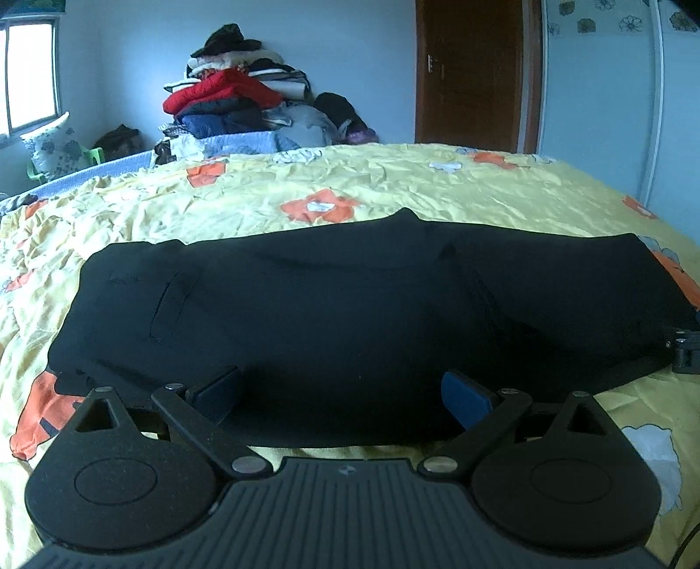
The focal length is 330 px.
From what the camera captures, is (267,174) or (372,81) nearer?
(267,174)

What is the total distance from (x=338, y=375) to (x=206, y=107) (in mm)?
1889

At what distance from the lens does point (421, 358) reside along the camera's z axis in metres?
0.17

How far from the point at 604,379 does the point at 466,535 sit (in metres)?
0.18

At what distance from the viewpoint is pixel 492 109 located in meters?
2.15

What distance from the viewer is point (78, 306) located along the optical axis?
18.7 cm

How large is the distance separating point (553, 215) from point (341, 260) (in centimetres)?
31.3

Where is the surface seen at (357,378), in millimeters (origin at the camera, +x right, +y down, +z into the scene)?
(5, 41, 158)

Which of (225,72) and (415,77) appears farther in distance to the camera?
(415,77)

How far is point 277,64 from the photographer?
175.5cm

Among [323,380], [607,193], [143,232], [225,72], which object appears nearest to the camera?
[323,380]

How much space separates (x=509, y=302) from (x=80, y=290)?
332mm

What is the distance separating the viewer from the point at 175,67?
1.87 m

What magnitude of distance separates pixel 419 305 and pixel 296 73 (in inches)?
89.29

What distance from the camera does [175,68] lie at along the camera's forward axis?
187.1 centimetres

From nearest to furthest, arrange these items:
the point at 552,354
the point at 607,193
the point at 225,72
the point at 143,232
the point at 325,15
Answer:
the point at 552,354 → the point at 143,232 → the point at 607,193 → the point at 225,72 → the point at 325,15

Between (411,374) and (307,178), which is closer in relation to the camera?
(411,374)

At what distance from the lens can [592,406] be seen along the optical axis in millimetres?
75

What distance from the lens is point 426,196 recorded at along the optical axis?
0.41 meters

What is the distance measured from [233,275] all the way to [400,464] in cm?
19.5

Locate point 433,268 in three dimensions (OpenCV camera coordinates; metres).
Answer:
(0.067, -0.021, 0.248)

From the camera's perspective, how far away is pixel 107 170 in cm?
84.1

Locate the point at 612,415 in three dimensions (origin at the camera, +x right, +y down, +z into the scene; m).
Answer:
(0.155, 0.070, 0.135)
